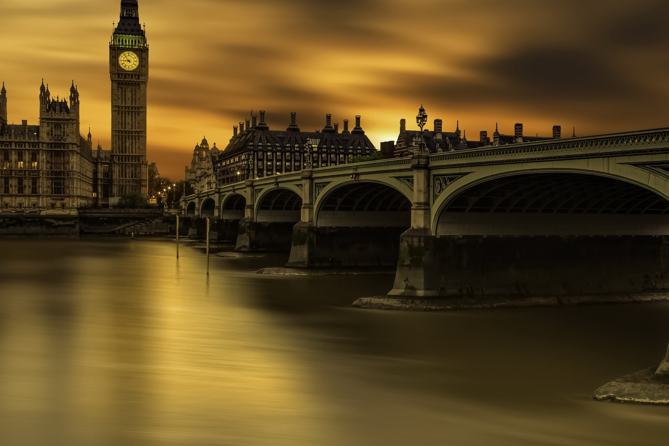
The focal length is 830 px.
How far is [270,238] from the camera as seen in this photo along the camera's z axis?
77.5m

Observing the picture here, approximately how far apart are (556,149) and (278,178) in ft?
133

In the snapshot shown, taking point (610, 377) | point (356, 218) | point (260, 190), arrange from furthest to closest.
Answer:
point (260, 190), point (356, 218), point (610, 377)

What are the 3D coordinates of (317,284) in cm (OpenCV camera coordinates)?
(-93, 362, 4853)

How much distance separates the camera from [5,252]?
265ft

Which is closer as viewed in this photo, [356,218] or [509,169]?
[509,169]

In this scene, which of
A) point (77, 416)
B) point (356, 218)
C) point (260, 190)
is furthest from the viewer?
point (260, 190)

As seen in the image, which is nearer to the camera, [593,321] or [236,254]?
[593,321]

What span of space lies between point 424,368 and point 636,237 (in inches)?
752

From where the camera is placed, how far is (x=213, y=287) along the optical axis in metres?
48.5

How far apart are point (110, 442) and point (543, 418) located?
870cm

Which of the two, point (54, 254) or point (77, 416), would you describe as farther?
point (54, 254)

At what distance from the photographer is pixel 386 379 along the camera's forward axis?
71.2 ft

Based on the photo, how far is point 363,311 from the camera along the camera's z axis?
3538 cm

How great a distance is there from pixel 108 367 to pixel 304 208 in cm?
3318

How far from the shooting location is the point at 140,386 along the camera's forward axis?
2090cm

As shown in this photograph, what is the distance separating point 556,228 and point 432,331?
10.8m

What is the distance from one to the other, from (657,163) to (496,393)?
8.06m

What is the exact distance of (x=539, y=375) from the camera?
22132 millimetres

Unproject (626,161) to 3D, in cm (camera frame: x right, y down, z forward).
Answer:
(859, -181, 2394)

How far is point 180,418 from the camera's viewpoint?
17419mm

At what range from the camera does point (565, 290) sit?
36162 mm

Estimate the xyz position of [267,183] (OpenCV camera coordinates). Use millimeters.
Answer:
(-5654, -3386, 71165)
